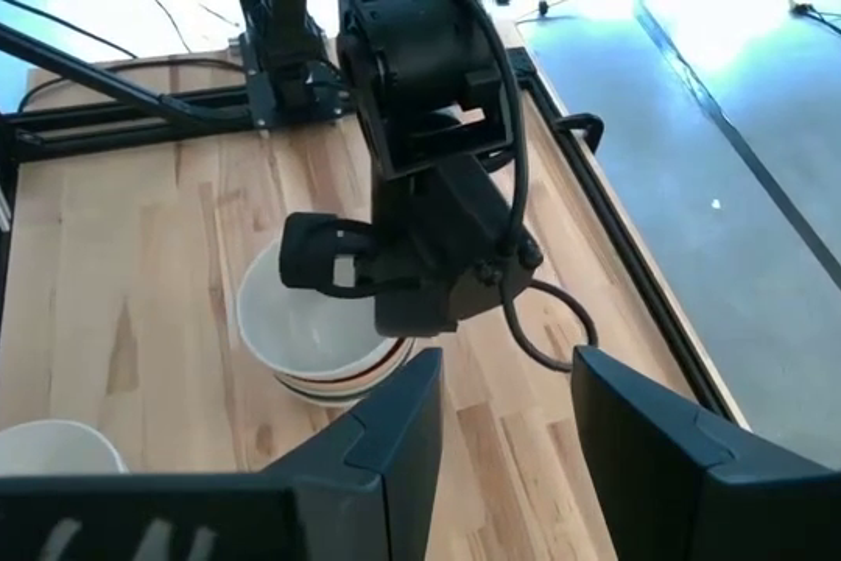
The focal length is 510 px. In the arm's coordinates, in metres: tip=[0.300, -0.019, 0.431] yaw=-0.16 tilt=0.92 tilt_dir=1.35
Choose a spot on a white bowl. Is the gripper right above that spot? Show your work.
White bowl: at (312, 337)
Spot straight below the gripper: (439, 545)
Error right in the image: about -0.133 m
Error up in the image: about 0.173 m
Image right, in the arm's axes = (cos(yaw), sin(yaw)) = (cos(-0.16), sin(-0.16)) = (0.987, -0.159)
Image up, in the arm's axes = (-sin(yaw), cos(yaw)) = (0.159, 0.987)
Move = error right * image right + error up * image up = -0.133 * (0.987, -0.159) + 0.173 * (0.159, 0.987) = (-0.104, 0.192) m
New position = tip + move = (0.300, -0.019) + (-0.104, 0.192) = (0.196, 0.173) m
Distance to move = sqrt((-0.104)^2 + 0.192^2) = 0.218 m
Lined up (within 0.02 m)? 0.218 >= 0.02, so no
